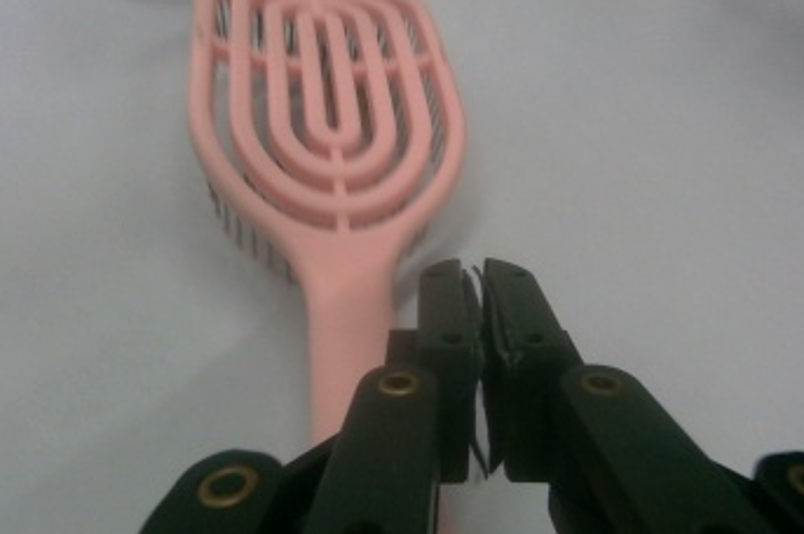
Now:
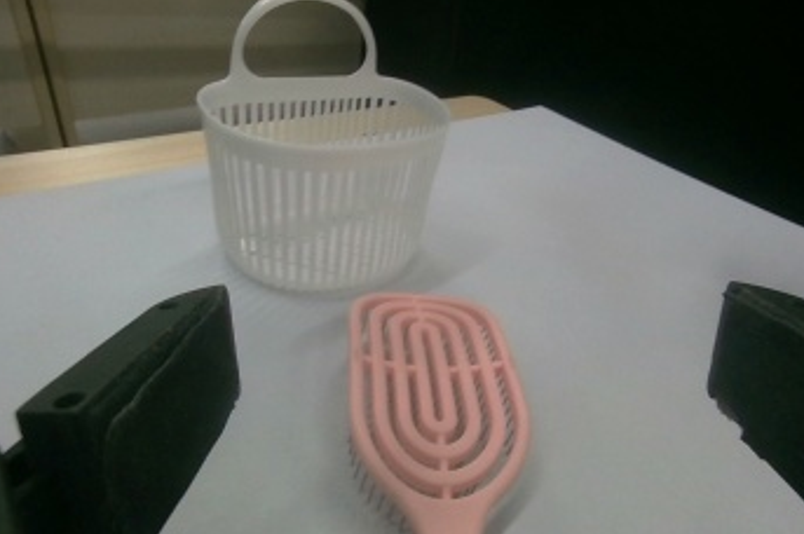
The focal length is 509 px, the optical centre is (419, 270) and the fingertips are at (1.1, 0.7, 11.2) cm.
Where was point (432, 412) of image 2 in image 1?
[323, 119]
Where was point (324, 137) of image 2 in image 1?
out of view
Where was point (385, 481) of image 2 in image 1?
[248, 207]
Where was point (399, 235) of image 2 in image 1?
out of view
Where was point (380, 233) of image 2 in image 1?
out of view
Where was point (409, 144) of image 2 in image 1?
out of view
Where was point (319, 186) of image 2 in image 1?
out of view
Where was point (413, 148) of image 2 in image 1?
out of view
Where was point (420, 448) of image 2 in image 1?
[304, 165]
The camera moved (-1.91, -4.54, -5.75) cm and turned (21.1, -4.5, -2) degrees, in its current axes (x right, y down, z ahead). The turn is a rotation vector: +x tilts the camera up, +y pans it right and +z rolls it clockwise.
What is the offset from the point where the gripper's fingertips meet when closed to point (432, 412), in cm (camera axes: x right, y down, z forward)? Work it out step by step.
Same point in image 1: (323, 119)
Lens distortion: small
Without the rotation = (323, 119) rotated by (-21.1, 4.5, 2) degrees = (369, 309)
Shift in y = 309 - 412 = -103 px
Pixels from centre = 309 - 270 = 39 px
Depth = (focal length × move down - pixels from centre × move ahead) / shift = (509 × (-4.54) - 39 × (-5.75)) / (-103) = (-2310.86 - (-224.25)) / (-103) = -2086.61 / (-103) = 20.3 cm
Right of the camera = (x - centre x) × depth / focal length = (432 - 419) × 20.3 / 509 = 0.5 cm
Down from the camera = (y - centre y) × depth / focal length = (412 - 270) × 20.3 / 509 = 5.7 cm
Offset = (right, down, depth) - fingertips = (0.5, 5.7, 20.3) - (1.1, 0.7, 11.2) = (-0.6, 5.0, 9.1) cm
Would closing now pinch that exact spot? no
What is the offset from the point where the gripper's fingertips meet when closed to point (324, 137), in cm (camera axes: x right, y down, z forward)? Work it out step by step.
Same point in image 1: out of view, so can't triangulate
Depth by eye ≈ 32.1 cm
Right of the camera = (x - centre x) × depth / focal length = (324 - 419) × 32.1 / 509 = -6.0 cm
Down from the camera = (y - centre y) × depth / focal length = (137 - 270) × 32.1 / 509 = -8.4 cm
Offset = (right, down, depth) - fingertips = (-6.0, -8.4, 32.1) - (1.1, 0.7, 11.2) = (-7.1, -9.1, 20.9) cm
Would closing now pinch that exact spot? no
